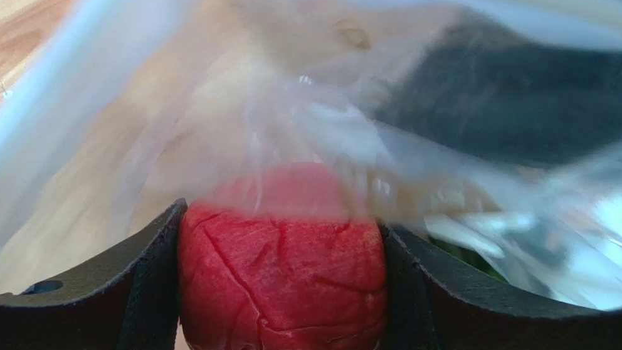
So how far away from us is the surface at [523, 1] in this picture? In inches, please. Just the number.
8.5
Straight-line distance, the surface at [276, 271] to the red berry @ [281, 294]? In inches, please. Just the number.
0.2
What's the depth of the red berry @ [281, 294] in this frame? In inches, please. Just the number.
4.0
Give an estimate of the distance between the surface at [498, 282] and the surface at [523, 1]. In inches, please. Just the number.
7.2
